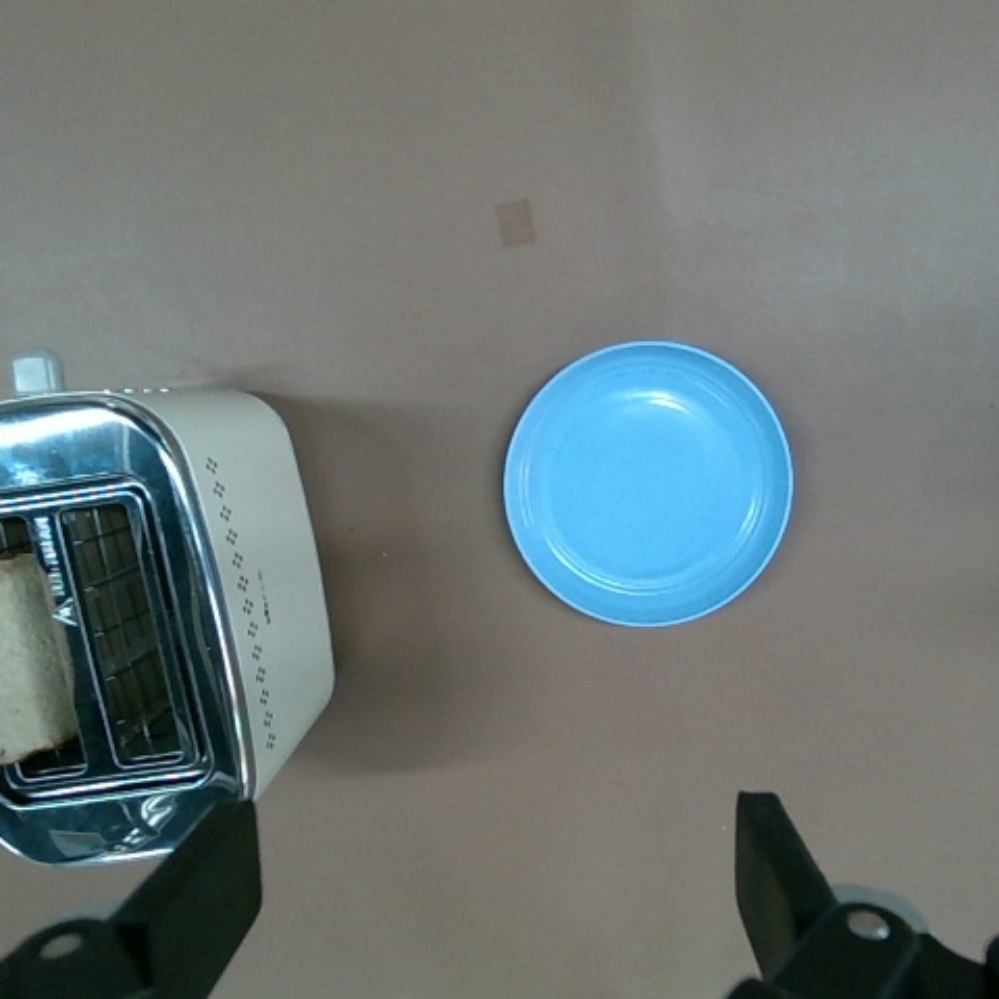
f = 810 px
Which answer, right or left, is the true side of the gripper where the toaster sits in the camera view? left
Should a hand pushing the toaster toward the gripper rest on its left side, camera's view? yes
